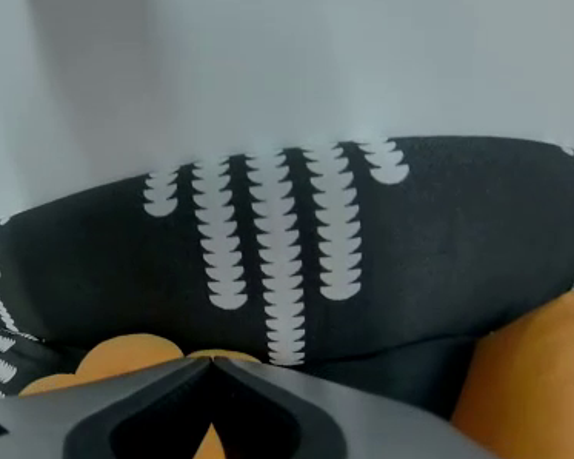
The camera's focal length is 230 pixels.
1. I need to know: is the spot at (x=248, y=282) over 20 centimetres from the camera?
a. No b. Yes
b
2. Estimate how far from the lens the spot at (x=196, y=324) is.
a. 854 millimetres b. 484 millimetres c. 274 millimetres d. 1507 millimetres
c
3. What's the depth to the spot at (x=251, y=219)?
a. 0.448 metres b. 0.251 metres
b
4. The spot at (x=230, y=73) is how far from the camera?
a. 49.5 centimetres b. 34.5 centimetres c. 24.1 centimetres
c
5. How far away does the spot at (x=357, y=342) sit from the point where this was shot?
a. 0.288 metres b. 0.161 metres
a
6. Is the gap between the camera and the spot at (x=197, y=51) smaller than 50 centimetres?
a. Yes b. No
a
